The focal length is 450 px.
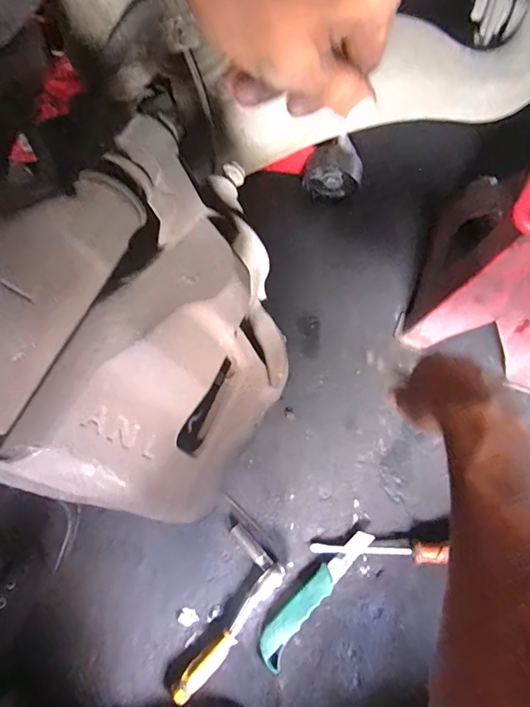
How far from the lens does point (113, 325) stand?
0.157 metres

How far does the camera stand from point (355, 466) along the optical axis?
591 millimetres

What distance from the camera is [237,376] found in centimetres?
22.4

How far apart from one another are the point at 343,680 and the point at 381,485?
0.219 metres

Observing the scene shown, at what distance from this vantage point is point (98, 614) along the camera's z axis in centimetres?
55.5

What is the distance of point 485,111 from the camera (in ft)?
1.235

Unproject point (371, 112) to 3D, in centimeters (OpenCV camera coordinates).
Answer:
(9.2, -20.8, 38.2)

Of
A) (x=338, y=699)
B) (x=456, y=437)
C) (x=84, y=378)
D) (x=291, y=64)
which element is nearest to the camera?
(x=84, y=378)

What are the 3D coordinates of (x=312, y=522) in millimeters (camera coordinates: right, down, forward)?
(60, 215, 573)

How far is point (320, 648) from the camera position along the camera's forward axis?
526mm

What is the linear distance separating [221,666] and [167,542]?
15.1 cm

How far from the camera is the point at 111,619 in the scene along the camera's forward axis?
1.815 ft

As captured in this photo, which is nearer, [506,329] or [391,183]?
[506,329]

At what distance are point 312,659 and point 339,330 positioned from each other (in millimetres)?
415

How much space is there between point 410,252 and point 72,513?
583 mm

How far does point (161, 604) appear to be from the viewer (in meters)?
0.557

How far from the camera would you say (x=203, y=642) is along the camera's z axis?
533 millimetres

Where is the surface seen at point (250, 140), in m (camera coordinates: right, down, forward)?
(-0.012, -0.172, 0.362)

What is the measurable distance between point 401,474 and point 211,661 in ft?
1.026

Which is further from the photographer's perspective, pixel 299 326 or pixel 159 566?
pixel 299 326

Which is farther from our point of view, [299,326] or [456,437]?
[299,326]

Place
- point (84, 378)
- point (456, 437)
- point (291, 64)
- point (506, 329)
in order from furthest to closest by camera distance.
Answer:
point (506, 329) > point (456, 437) > point (291, 64) > point (84, 378)

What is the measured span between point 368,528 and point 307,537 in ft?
0.255
